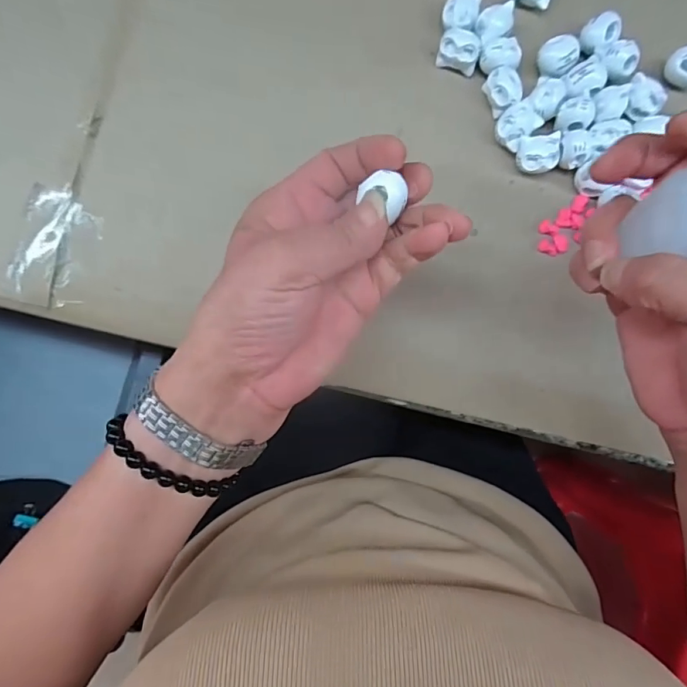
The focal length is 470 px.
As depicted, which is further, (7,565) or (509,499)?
(509,499)

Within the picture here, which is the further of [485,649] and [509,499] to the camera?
[509,499]

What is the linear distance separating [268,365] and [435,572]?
145 mm

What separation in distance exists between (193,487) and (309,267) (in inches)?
4.64

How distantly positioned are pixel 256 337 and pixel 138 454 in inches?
3.21

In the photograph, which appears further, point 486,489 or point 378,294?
point 486,489

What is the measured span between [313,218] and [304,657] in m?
0.19

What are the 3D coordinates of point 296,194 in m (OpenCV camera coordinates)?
(-0.021, -0.066, 0.215)

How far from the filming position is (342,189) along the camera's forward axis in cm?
22.8

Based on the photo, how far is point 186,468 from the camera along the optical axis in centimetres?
22.3

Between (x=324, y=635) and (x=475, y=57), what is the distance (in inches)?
13.43

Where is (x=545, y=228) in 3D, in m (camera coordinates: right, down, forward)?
(0.130, -0.073, 0.297)

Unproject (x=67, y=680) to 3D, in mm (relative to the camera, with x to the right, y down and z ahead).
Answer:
(-141, 173, 239)

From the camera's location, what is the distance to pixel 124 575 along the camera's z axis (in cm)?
23.2

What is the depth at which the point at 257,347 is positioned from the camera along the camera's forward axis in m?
0.20

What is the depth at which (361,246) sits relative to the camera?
0.683 ft

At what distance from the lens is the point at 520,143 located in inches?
11.56

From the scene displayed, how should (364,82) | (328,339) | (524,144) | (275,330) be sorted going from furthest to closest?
1. (364,82)
2. (524,144)
3. (328,339)
4. (275,330)

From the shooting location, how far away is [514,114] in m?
0.29

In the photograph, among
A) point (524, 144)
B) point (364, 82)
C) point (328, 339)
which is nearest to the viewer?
point (328, 339)

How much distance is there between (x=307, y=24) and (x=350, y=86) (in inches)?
2.11

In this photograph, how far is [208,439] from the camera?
0.712 ft

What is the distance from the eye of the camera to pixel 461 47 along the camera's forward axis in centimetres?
29.8
